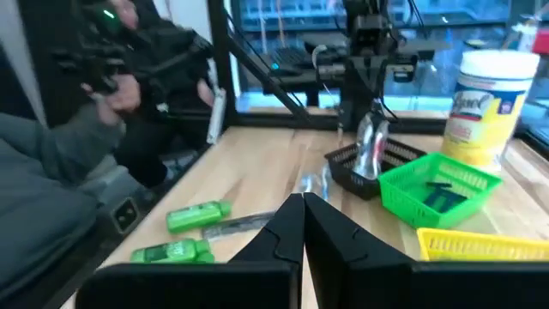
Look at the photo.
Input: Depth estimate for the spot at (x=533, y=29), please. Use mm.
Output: The spot at (x=533, y=29) sits about 1825 mm away.
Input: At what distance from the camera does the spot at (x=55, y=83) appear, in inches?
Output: About 90.4 in.
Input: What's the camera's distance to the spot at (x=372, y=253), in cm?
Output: Estimated at 6.0 cm.
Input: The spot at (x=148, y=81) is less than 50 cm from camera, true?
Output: Nope
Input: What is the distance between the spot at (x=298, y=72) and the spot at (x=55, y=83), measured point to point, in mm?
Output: It comes to 2326 mm.
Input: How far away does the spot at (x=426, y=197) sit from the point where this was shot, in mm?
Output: Close to 473 mm.
